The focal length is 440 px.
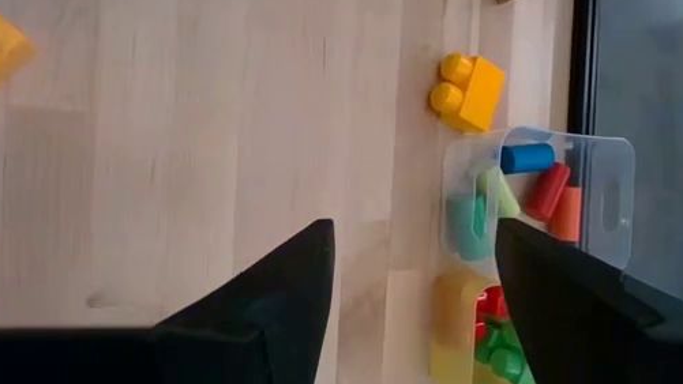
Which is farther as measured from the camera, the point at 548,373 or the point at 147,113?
the point at 147,113

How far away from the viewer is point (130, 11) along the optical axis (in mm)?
305

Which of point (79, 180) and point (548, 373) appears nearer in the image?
point (548, 373)

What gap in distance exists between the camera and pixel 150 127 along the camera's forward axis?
31.6 centimetres

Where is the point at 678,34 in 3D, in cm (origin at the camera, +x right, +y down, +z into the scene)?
(168.5, -78.6, 205.1)

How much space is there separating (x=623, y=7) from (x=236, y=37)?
2141 millimetres

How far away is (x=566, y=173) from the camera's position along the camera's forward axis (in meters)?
0.46

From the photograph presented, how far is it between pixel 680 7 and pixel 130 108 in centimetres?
268.2

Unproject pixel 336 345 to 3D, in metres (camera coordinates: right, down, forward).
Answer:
(-0.004, 0.132, 0.391)

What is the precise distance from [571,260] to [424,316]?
36.8cm

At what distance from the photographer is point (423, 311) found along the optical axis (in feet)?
1.41

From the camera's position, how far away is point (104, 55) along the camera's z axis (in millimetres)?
300

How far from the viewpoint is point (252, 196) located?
350 mm

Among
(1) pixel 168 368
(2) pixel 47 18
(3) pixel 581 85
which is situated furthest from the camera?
(3) pixel 581 85

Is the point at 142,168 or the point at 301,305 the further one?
the point at 142,168

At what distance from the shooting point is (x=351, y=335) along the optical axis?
0.40 m

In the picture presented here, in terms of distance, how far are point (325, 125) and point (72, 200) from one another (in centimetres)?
18.6

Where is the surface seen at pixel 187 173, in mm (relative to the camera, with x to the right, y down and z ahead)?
(-111, -14, 328)

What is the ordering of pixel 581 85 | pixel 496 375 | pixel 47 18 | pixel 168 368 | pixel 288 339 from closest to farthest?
pixel 168 368
pixel 288 339
pixel 47 18
pixel 496 375
pixel 581 85

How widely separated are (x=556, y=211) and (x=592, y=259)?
1.455 feet

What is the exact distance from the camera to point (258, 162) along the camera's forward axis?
350 millimetres

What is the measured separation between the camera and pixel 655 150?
2015 millimetres

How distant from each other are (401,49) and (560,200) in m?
0.25
